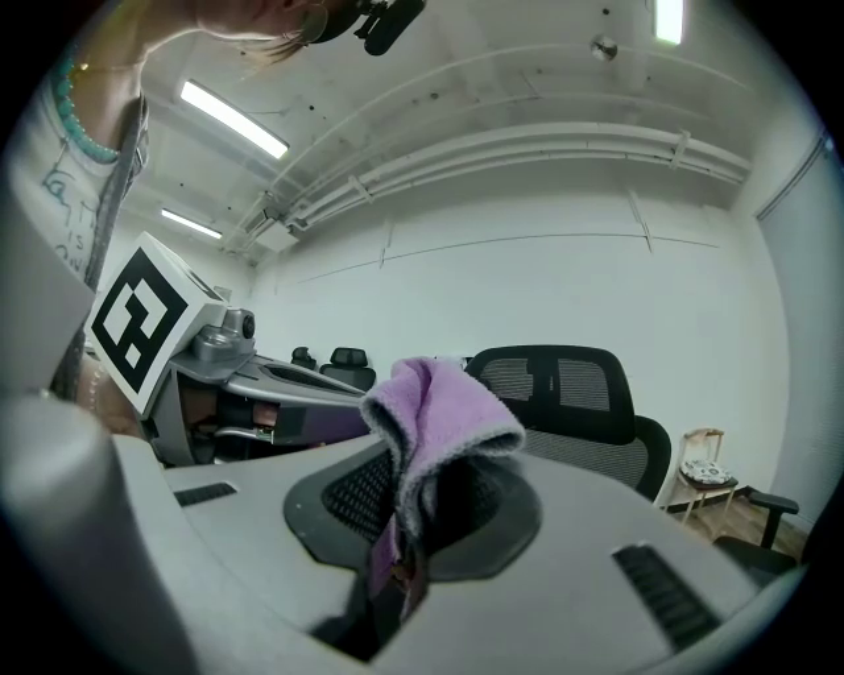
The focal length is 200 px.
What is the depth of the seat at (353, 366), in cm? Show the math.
True size: about 44.9 cm
Opposite edges: (331, 357), (375, 375)
Size in pixels = sqrt((375 - 331)^2 + (375 - 357)^2) = 48 px
Depth = focal length * true size / size in pixels = 200 * 44.9 / 48 = 187.1 cm
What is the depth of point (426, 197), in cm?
196.6
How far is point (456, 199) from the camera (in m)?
1.784
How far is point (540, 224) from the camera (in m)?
1.380
